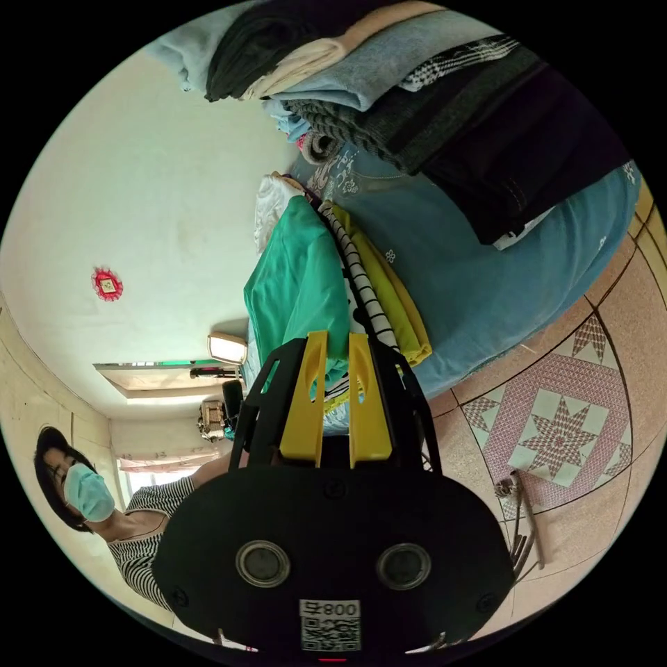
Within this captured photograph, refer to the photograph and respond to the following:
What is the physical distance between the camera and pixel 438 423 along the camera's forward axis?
0.81 meters

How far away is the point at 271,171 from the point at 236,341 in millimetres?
1336

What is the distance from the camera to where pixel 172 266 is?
0.90 meters

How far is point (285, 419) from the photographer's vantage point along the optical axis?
0.07m

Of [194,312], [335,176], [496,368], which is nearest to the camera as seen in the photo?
[335,176]

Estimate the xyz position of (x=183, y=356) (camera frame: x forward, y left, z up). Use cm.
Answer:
(165.5, 159.3, -19.3)

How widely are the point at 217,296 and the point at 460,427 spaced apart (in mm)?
1678

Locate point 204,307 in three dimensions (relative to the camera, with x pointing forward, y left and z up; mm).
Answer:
(1278, 1002, 234)

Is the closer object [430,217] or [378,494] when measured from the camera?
[378,494]

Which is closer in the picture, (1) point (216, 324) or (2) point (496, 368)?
(2) point (496, 368)

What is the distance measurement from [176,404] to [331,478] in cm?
373.8

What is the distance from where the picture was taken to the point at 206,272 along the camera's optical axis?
1.05 meters

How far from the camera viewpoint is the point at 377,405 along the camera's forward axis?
0.07 meters

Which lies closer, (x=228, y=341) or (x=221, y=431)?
(x=228, y=341)

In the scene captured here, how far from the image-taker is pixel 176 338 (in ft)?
4.61

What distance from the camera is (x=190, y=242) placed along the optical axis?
84.0cm

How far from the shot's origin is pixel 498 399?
0.58 meters

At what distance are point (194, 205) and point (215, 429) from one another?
3044 mm

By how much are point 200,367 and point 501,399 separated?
97.48 inches

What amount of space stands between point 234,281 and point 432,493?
4.741 feet

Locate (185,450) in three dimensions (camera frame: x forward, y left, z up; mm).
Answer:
(2609, 2816, -2092)

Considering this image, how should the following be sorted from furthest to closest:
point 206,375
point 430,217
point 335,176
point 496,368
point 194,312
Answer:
point 206,375 > point 194,312 > point 496,368 > point 335,176 > point 430,217

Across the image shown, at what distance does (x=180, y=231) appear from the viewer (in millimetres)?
757
